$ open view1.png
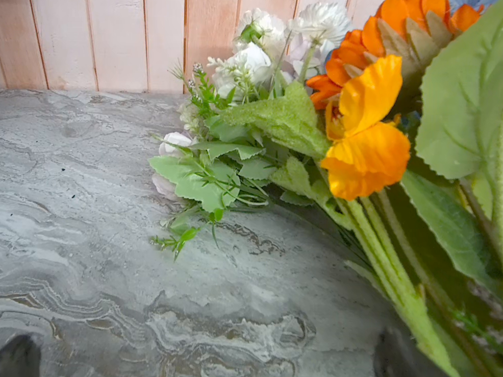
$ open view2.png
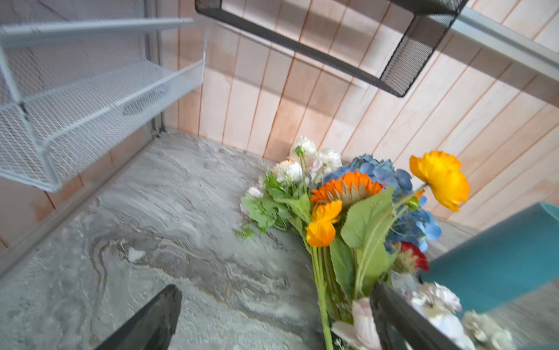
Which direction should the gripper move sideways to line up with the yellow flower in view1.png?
right
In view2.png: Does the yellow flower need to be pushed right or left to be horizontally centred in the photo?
left
